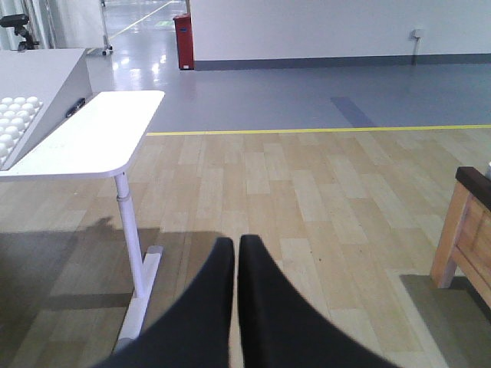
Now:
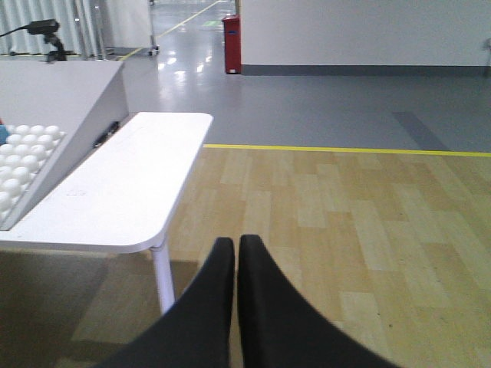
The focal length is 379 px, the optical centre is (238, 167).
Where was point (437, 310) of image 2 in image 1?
[357, 245]
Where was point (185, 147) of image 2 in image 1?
[141, 113]
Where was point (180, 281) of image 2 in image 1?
[145, 243]
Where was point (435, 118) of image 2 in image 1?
[367, 101]
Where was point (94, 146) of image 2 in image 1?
[66, 116]
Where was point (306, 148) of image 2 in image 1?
[254, 131]
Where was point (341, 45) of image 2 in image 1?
[285, 40]
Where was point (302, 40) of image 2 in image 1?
[249, 36]
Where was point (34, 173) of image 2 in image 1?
[22, 131]
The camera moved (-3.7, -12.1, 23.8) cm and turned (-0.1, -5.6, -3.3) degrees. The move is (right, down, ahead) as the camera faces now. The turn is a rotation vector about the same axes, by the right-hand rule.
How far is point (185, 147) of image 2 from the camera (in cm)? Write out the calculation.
In image 1: (141, 113)
Lens distortion: small
Without the rotation = (141, 113) rotated by (0.1, 5.6, 3.3) degrees = (183, 109)
Parallax in y = 109 - 147 = -38 px
Pixels from centre = 109 - 167 = -58 px
Depth = (focal length · move down - pixels from centre · move ahead) / parallax = (379 · (-12.1) - (-58) · 23.8) / (-38) = (-4585.9 - (-1380.4)) / (-38) = -3205.5 / (-38) = 84.4 cm
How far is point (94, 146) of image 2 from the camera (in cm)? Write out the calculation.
In image 1: (66, 116)
Lens distortion: small
Without the rotation = (66, 116) rotated by (0.1, 5.6, 3.3) degrees = (112, 109)
Parallax in y = 109 - 146 = -37 px
Pixels from centre = 109 - 167 = -58 px
Depth = (focal length · move down - pixels from centre · move ahead) / parallax = (379 · (-12.1) - (-58) · 23.8) / (-37) = (-4585.9 - (-1380.4)) / (-37) = -3205.5 / (-37) = 86.6 cm
